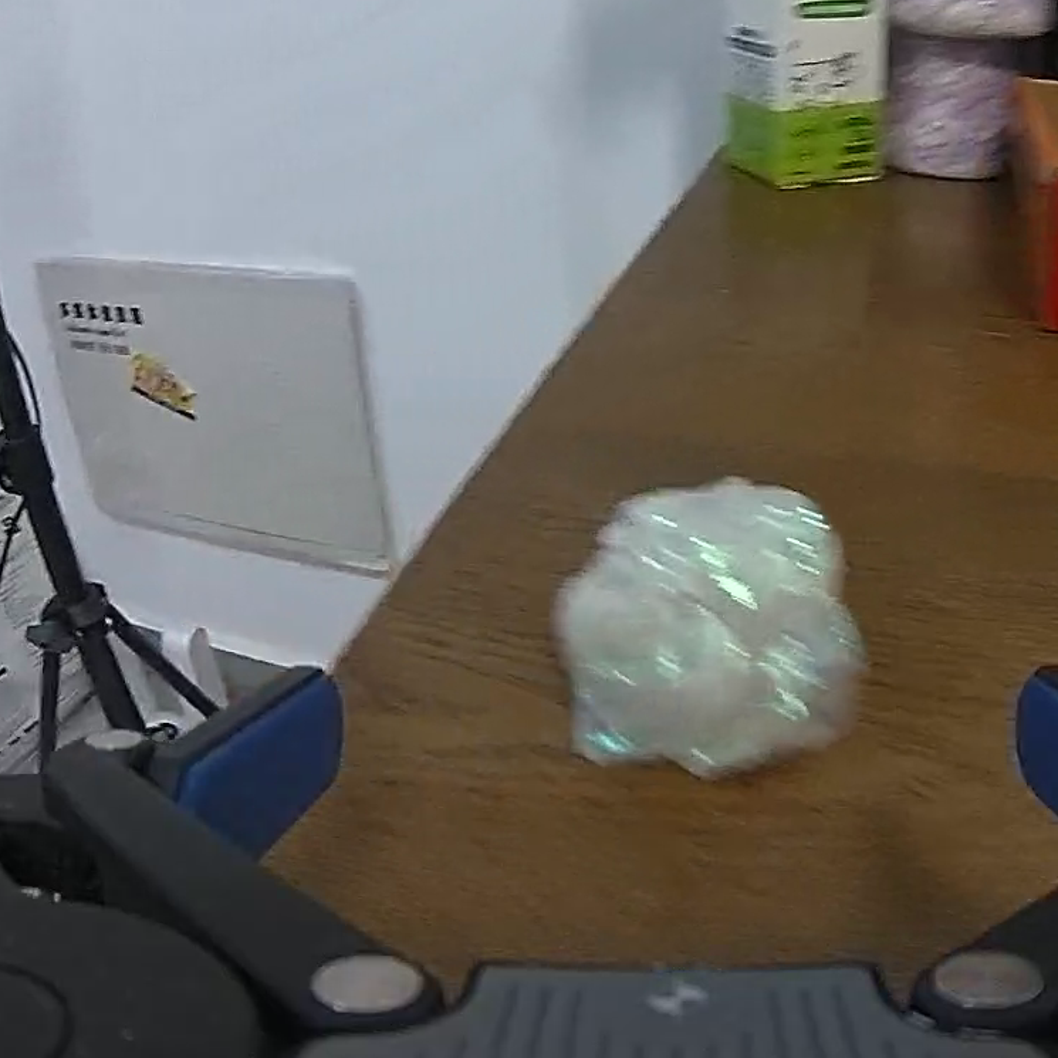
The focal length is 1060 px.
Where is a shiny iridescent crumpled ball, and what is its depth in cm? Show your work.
Pixel: (712, 629)
Edges: (559, 658), (846, 604)
Span in pixels = sqrt((846 - 559)^2 + (658 - 604)^2) = 292 px
True span: about 6.0 cm
Depth = focal length * true span / span in pixels = 1060 * 6.0 / 292 = 21.8 cm
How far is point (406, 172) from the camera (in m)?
0.855
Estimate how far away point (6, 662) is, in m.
1.084
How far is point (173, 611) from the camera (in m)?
1.195
